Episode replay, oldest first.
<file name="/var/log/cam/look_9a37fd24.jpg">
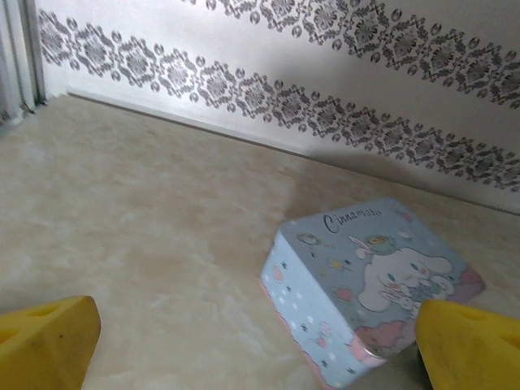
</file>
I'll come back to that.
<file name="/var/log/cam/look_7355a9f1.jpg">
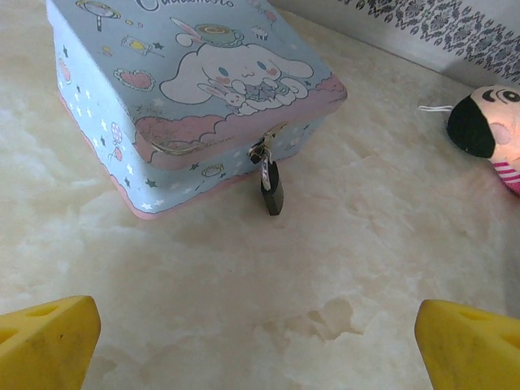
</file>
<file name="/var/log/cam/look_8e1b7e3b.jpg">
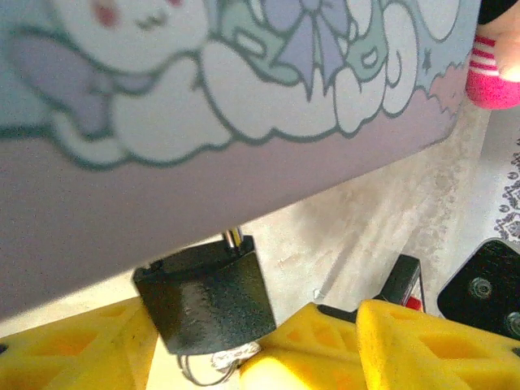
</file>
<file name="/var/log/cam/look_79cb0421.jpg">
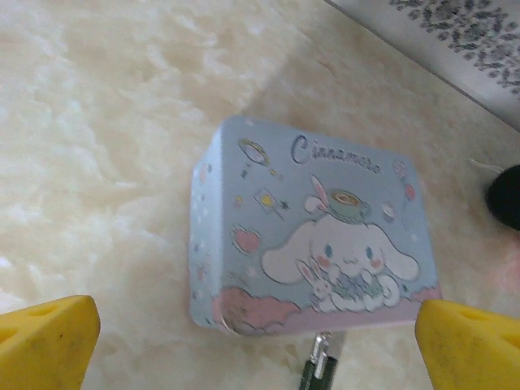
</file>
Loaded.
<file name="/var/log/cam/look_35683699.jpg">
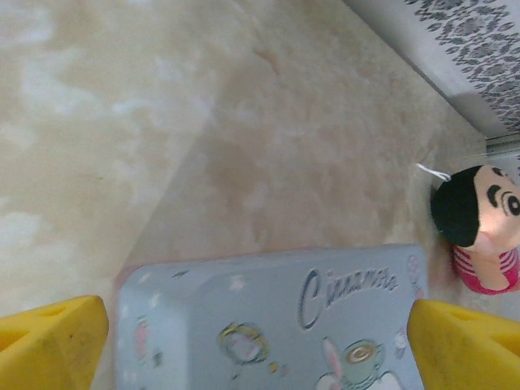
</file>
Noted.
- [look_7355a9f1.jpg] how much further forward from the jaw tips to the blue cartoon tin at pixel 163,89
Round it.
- 4 inches more.
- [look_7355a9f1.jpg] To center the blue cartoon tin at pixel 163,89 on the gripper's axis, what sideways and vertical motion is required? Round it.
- Jog 2 inches left and 2 inches up.
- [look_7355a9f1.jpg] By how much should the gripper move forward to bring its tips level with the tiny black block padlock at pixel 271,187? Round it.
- Something like 5 inches.
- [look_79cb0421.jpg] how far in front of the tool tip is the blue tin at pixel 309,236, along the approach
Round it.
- 4 inches more.
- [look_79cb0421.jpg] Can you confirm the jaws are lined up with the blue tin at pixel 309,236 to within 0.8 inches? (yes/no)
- No
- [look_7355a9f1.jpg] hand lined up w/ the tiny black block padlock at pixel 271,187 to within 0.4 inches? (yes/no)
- No
